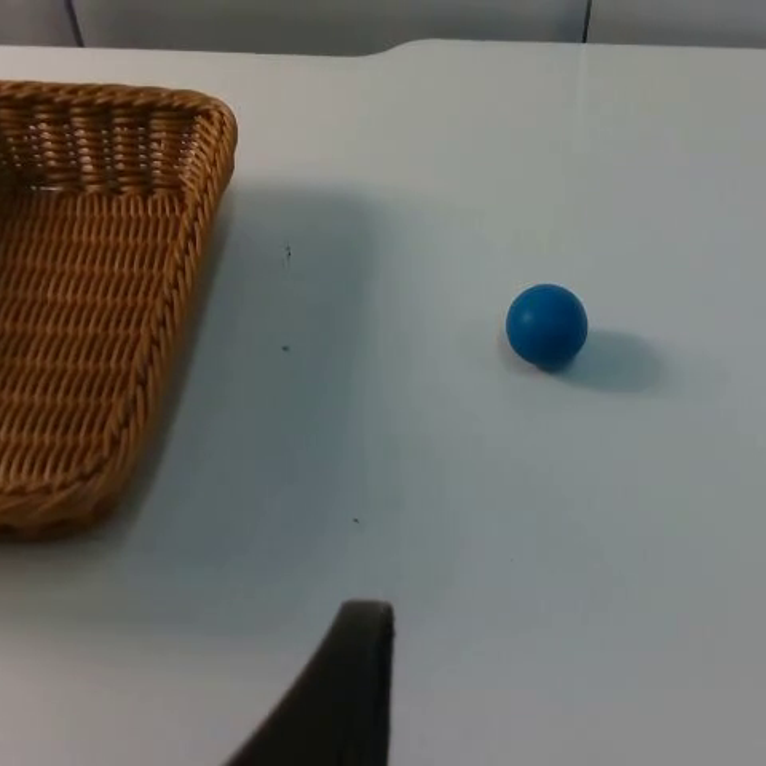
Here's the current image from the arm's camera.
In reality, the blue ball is 0.040 meters wide.
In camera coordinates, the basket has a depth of 0.577 meters.
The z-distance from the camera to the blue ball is 0.481 meters.
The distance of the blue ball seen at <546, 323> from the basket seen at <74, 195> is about 0.296 meters.
